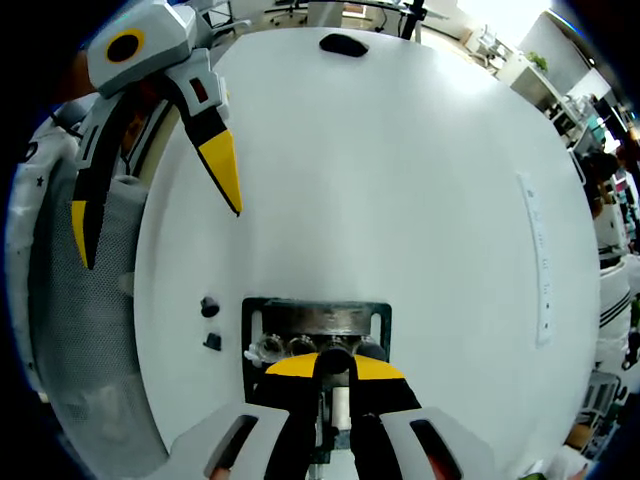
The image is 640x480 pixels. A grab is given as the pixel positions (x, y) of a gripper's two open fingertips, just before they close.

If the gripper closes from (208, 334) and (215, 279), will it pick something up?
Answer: No

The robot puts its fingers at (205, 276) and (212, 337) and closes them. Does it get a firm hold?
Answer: No

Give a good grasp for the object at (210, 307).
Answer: [[191, 293], [234, 322]]

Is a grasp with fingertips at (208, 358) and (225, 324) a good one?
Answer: Yes

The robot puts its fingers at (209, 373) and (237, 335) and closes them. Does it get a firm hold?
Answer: No

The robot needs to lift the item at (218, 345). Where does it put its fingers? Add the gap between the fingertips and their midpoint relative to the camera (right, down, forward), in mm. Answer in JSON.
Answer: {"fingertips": [[197, 343], [233, 340]], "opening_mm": 43, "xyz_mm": [-113, 84, 174]}

